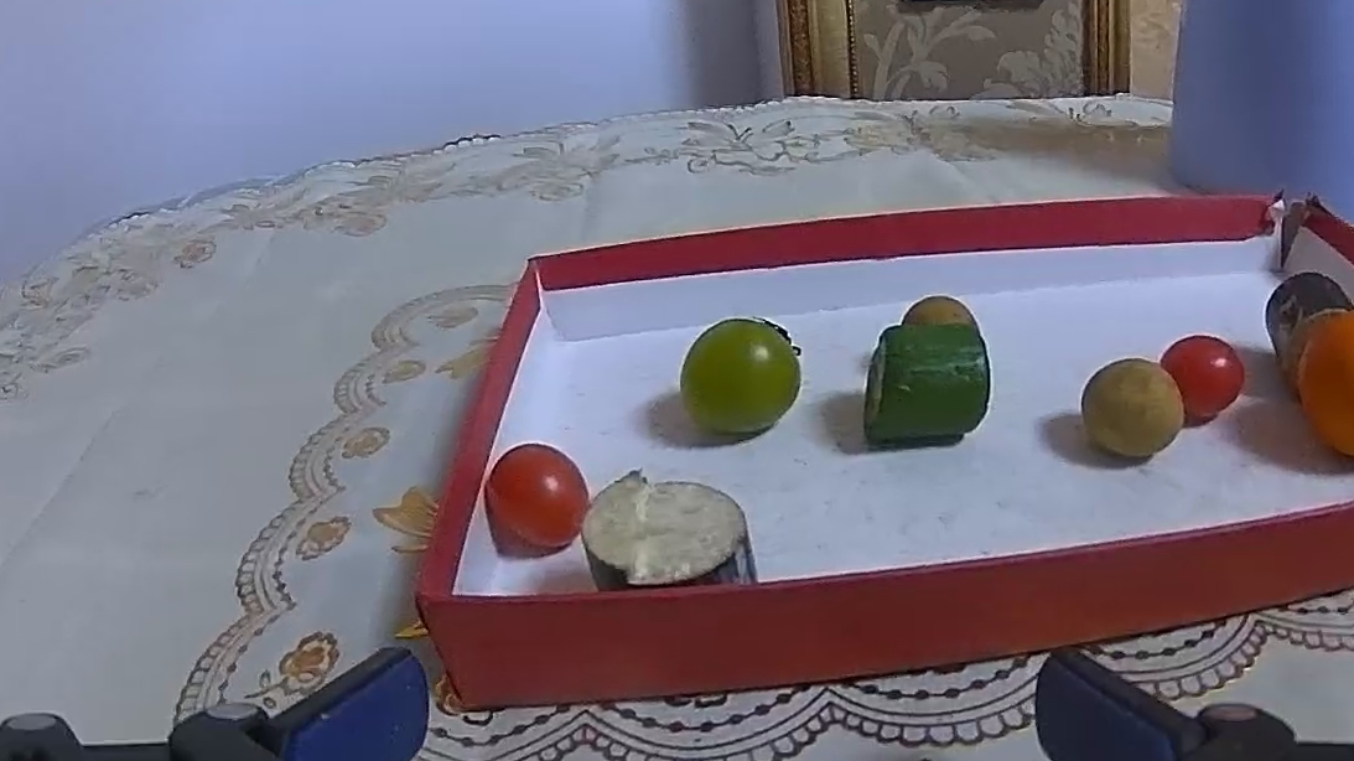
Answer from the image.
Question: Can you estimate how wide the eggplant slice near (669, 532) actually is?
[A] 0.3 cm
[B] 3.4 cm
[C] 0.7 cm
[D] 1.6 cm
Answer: B

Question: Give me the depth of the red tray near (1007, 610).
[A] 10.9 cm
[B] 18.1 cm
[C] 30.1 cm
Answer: B

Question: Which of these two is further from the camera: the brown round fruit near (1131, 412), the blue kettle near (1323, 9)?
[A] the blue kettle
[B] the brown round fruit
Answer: A

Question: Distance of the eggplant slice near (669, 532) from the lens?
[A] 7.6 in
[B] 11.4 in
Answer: A

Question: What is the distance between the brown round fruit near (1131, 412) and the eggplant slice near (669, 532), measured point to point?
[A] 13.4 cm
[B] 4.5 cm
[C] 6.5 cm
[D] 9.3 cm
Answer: A

